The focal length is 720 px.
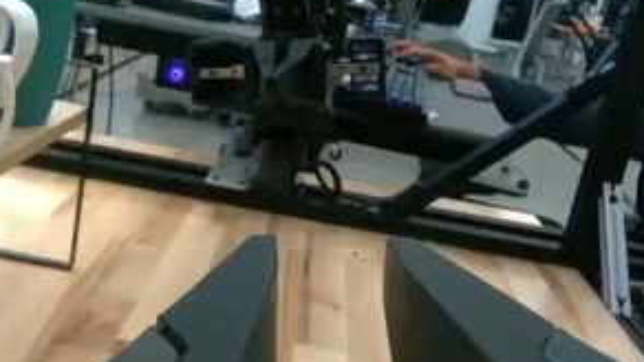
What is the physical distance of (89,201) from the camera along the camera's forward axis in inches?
27.59

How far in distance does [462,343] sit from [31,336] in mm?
467

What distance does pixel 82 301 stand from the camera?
21.05 inches

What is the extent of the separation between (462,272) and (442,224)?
68.7 cm

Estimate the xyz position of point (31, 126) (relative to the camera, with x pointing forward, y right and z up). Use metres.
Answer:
(0.470, -0.197, 0.037)

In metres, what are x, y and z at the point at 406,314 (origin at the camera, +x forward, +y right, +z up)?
(0.095, 0.011, -0.017)

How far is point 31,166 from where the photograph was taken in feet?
2.486

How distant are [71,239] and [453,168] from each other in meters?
0.416

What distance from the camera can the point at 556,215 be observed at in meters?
0.852

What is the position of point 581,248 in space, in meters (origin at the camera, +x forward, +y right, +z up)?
(0.755, 0.263, -0.067)

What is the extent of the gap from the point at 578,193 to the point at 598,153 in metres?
0.047

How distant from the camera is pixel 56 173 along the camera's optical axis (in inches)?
29.80

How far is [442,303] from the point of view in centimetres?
8.3

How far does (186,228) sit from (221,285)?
0.608 m

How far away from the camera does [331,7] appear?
66.6cm

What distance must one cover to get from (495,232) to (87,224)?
16.26 inches

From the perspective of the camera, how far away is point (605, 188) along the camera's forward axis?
0.765m

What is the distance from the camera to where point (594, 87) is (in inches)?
29.95
